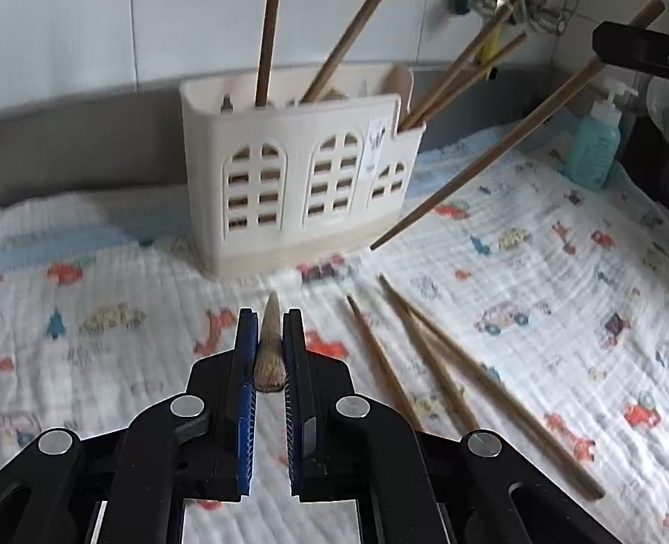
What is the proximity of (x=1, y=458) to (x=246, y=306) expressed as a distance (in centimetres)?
20.8

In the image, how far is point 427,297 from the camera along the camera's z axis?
348 millimetres

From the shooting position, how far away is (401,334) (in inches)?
12.35

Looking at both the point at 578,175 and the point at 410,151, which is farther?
the point at 578,175

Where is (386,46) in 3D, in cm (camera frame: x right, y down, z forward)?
(6.7, -25.5, 44.2)

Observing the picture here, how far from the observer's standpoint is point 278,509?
0.211 metres

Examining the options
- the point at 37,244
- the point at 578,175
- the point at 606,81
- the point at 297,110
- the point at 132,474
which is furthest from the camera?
the point at 578,175

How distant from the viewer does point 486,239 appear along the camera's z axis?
0.414 metres

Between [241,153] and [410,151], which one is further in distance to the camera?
[410,151]

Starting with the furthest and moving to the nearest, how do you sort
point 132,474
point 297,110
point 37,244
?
point 37,244 > point 297,110 > point 132,474

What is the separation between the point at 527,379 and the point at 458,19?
16.99 inches

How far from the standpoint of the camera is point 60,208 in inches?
12.60

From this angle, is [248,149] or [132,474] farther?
[248,149]

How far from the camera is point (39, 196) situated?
326 mm

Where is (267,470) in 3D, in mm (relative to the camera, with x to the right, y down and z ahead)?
(-35, 116, 227)

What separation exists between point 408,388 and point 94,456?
237 mm

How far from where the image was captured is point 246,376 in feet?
0.311

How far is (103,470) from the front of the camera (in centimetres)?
6.5

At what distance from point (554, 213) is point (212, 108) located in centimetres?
40.4

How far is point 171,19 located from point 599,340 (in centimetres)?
47.9

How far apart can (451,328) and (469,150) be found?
0.328 meters

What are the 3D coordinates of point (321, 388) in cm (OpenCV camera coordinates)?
(-0.2, 2.6, 9.4)

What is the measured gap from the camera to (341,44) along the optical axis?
23.1 centimetres
